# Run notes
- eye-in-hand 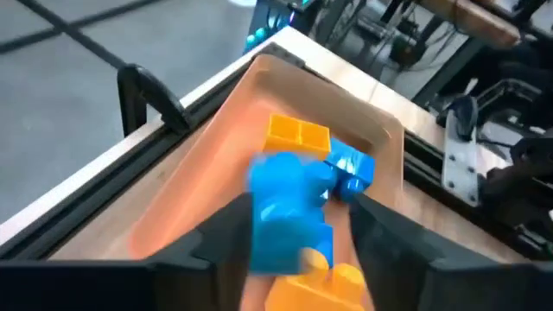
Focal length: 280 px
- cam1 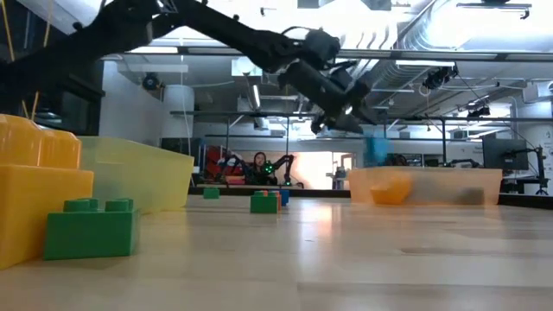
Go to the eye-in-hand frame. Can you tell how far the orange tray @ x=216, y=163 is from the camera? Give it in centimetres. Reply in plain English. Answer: Looking through the camera, the orange tray @ x=216, y=163 is about 29.0 cm away.
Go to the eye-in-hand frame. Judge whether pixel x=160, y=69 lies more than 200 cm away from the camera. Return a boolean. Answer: false
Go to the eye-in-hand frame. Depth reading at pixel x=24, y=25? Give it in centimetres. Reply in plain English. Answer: From the lens, pixel x=24, y=25 is about 144.6 cm away.
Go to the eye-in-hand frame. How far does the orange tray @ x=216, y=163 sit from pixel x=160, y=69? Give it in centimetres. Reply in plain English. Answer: The distance of pixel x=160, y=69 from the orange tray @ x=216, y=163 is about 148.0 cm.
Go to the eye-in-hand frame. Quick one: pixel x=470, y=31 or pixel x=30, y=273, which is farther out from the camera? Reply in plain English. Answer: Given pixel x=30, y=273 and pixel x=470, y=31, the farther one from the lens is pixel x=470, y=31.
